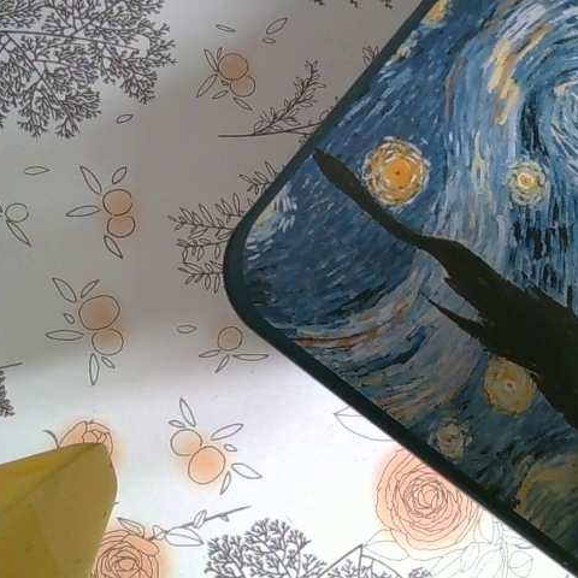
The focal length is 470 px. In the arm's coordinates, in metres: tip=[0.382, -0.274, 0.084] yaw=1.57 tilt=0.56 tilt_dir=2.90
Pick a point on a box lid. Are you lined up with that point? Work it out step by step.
Box lid: at (526, 241)
Going straight down, the gripper lands at: (315, 409)
Gap right in the picture ≈ 0.036 m
Gap up in the picture ≈ 0.043 m
Picture right, in the arm's axes = (cos(yaw), sin(yaw)) = (cos(1.57), sin(1.57)) = (0.001, 1.000)
Picture up, in the arm's axes = (-sin(yaw), cos(yaw)) = (-1.000, 0.001)
Move = gap right * picture right + gap up * picture up = 0.036 * (0.001, 1.000) + 0.043 * (-1.000, 0.001) = (-0.043, 0.036) m
Target = tip + move = (0.382, -0.274) + (-0.043, 0.036) = (0.339, -0.238) m
Length of the move = sqrt((-0.043)^2 + 0.036^2) = 0.056 m
Lined up (within 0.02 m)? 0.056 >= 0.02, so no
